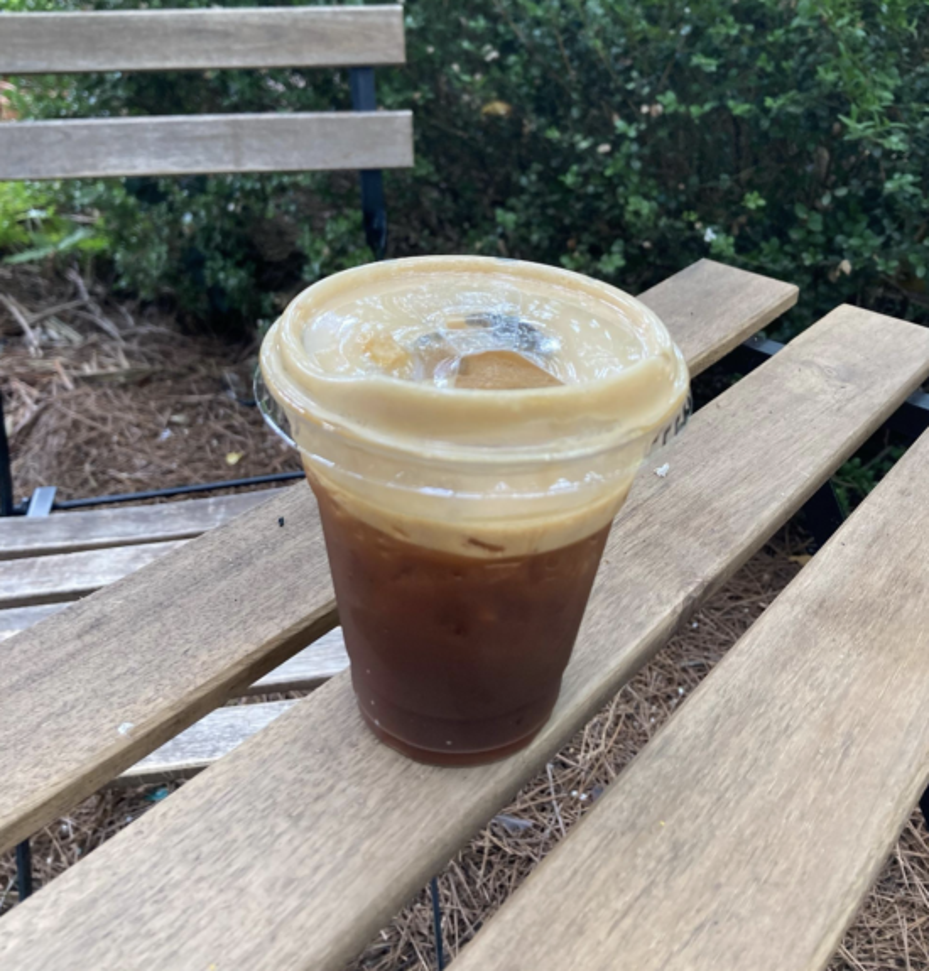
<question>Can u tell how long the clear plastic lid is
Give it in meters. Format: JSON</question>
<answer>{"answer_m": 0.099}</answer>
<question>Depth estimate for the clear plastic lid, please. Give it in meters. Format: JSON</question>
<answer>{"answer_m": 0.310}</answer>
